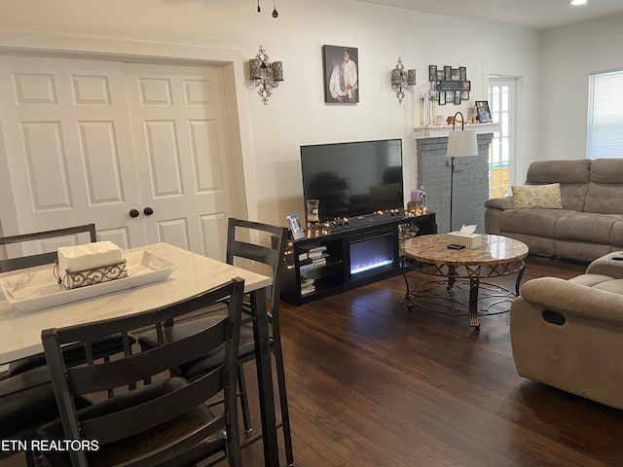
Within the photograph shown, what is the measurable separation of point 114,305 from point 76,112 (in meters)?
2.36

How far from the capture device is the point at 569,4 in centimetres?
524

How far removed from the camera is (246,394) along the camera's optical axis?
2311mm

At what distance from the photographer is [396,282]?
14.5ft

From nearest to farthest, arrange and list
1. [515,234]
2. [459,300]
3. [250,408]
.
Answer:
[250,408] → [459,300] → [515,234]

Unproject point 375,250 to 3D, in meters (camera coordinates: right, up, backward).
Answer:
(0.63, -0.17, -4.55)

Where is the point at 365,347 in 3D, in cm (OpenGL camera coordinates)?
(35, -75, -301)

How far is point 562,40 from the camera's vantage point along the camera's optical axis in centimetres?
641

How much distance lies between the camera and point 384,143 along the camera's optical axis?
15.0 ft

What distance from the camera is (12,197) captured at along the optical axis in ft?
9.86

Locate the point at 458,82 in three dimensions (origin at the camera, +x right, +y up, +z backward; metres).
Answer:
(1.77, 1.81, -5.54)

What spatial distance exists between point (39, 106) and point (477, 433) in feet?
10.8

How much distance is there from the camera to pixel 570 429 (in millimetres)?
2053

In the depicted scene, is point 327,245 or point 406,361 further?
point 327,245

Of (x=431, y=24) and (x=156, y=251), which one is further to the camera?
(x=431, y=24)

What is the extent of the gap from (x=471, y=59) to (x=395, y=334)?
4017 mm

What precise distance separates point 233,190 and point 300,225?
67 cm

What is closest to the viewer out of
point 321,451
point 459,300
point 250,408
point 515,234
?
point 321,451

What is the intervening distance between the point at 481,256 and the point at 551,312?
930 mm

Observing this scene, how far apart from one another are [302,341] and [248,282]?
5.65 feet

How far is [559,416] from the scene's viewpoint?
2.15m

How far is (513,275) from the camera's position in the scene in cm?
428

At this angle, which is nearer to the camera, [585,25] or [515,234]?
[515,234]
